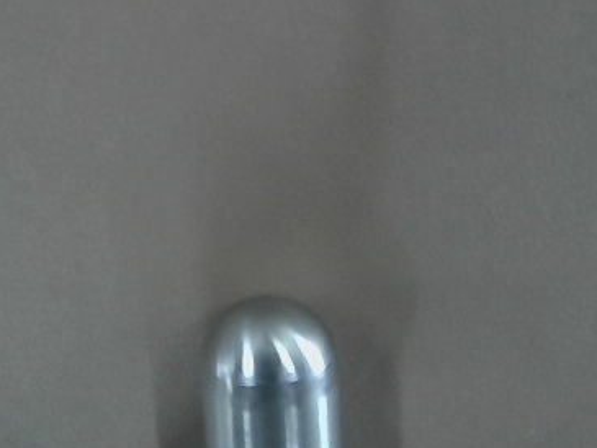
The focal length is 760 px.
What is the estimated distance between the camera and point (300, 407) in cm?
14.7

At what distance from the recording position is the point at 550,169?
144mm

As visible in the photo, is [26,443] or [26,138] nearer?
[26,138]

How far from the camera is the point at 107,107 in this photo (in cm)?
13.3

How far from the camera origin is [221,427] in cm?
14.9

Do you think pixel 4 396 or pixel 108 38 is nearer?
pixel 108 38

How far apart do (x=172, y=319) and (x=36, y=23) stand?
62mm

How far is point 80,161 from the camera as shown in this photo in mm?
136

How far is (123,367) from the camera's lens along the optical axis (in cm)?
15.3

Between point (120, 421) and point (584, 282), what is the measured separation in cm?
9.7

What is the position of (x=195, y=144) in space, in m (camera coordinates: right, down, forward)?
(-0.019, -0.014, 0.137)

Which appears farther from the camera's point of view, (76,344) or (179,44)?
(76,344)

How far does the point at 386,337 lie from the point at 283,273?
0.025 metres

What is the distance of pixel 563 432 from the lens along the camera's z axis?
0.546 ft

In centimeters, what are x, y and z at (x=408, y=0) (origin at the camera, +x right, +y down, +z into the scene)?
(1.9, -3.8, 13.0)

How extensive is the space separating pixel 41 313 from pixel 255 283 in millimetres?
43

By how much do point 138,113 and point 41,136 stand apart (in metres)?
0.018

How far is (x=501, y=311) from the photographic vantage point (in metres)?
0.155

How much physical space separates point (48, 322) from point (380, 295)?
0.066 m

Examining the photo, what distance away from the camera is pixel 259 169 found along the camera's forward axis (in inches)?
5.50

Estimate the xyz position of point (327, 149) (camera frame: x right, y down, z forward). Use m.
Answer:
(0.005, -0.014, 0.139)
